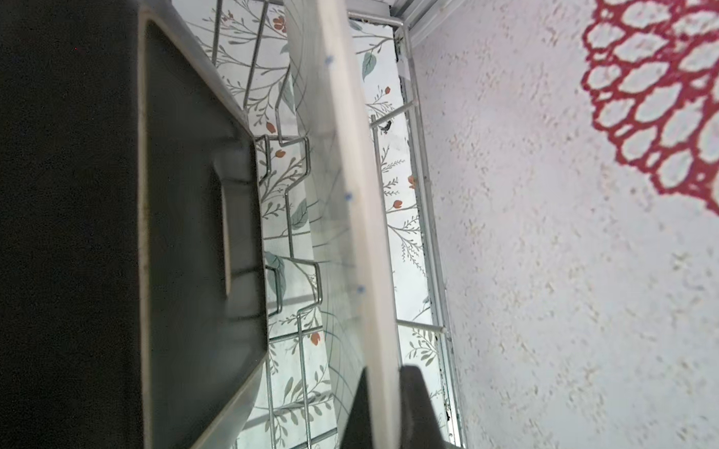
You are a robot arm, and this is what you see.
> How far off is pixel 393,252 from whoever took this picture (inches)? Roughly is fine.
14 inches
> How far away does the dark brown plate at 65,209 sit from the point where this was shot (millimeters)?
89 millimeters
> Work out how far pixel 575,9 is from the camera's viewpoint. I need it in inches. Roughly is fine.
10 inches
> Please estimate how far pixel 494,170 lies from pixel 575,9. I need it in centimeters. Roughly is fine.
15 centimeters
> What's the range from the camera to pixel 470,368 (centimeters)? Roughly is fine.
41 centimeters
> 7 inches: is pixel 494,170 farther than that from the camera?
Yes
